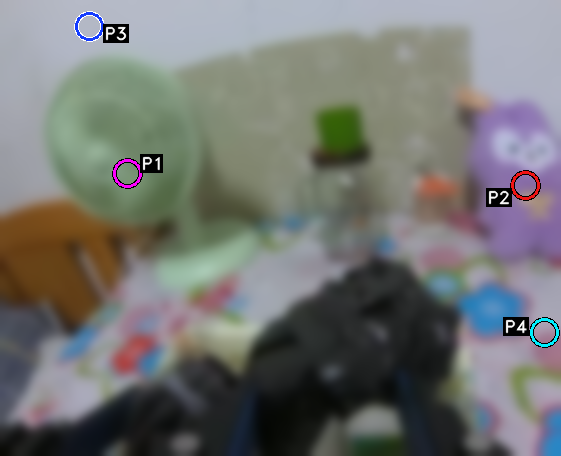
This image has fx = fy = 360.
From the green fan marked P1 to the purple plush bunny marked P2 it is 46cm.
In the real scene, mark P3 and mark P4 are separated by 81cm, point to point.
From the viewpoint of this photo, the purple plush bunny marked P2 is 36cm away.
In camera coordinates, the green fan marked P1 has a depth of 38cm.
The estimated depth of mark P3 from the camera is 53cm.
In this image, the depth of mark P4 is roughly 27cm.
